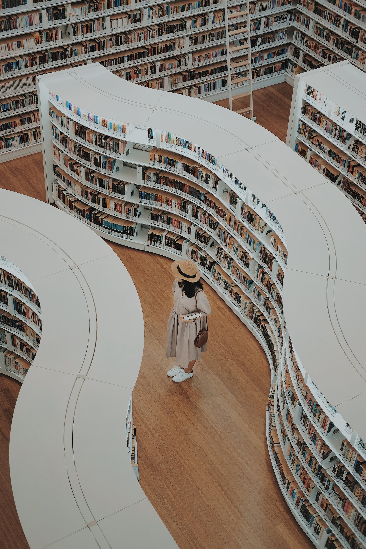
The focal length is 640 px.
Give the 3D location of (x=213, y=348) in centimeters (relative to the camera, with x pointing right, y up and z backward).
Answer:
(35, -85, -734)

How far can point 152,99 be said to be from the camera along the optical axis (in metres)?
7.78

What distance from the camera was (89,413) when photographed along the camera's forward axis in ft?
15.2

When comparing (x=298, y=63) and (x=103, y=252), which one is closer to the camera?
(x=103, y=252)

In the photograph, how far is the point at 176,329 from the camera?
650cm

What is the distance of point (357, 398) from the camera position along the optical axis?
4793 mm

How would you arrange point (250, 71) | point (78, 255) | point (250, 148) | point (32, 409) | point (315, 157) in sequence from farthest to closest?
1. point (250, 71)
2. point (315, 157)
3. point (250, 148)
4. point (78, 255)
5. point (32, 409)

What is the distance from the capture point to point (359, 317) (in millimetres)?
5375

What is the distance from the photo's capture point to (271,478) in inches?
245

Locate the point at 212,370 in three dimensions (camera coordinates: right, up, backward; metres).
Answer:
(0.33, -1.08, -7.13)

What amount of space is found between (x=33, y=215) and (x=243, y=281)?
2583mm

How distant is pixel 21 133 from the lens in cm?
968

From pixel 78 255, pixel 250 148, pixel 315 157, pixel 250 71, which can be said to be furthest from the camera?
pixel 250 71

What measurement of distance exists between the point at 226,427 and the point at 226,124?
3459 mm

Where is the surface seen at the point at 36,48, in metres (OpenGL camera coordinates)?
(-2.07, 3.18, -8.97)

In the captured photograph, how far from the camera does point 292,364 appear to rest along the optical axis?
220 inches

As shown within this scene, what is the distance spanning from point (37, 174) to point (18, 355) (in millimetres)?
3638

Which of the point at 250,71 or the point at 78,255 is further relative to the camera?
the point at 250,71

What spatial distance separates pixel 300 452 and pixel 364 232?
218cm

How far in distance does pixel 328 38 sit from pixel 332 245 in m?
5.69

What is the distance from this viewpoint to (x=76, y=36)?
9203 millimetres

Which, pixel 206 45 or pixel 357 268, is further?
pixel 206 45

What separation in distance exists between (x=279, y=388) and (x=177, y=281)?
1.43 meters
